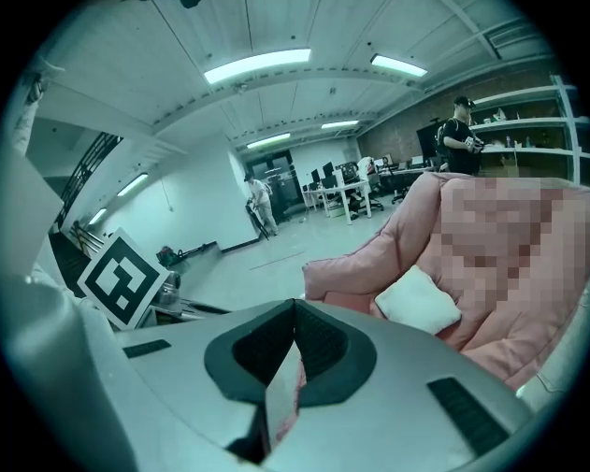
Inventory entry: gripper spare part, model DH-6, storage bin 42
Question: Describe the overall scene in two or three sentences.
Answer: This is a fisheye view of a large indoor workspace with long ceiling lights, desks and shelving. A padded pink seat is on the right, and a black-and-white square marker is on the left. A few people are in the background, including one in dark clothes and a cap near the shelves.

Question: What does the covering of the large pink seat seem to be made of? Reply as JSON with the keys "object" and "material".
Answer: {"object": "pink seat", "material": "fabric"}

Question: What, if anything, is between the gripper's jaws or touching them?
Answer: A thin, pale, flat piece with some pinkish colour appears to be between the jaws.

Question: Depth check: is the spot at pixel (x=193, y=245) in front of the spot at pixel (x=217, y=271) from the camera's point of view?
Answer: no

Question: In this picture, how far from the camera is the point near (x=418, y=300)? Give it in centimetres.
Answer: approx. 30 cm

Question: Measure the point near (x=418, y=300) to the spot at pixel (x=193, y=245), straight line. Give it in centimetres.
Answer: approx. 412 cm

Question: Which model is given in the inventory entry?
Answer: The model given is DH-6.

